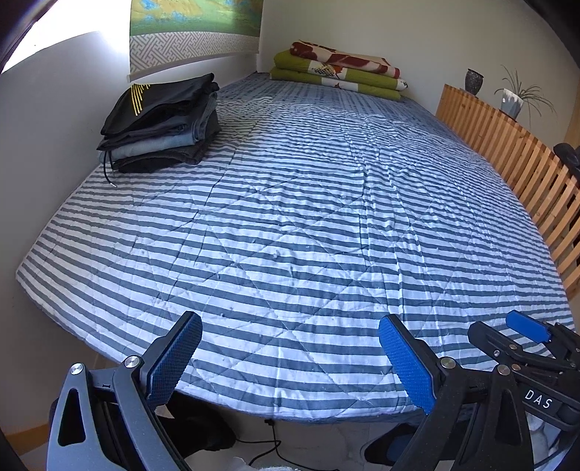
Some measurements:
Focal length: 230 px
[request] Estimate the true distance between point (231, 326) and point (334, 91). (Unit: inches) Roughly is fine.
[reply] 55 in
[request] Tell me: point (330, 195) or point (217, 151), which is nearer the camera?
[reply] point (330, 195)
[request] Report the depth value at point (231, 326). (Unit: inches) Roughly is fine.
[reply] 9 in
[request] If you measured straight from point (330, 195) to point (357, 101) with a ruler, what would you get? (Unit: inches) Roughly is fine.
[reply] 38 in
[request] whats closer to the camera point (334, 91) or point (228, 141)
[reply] point (228, 141)
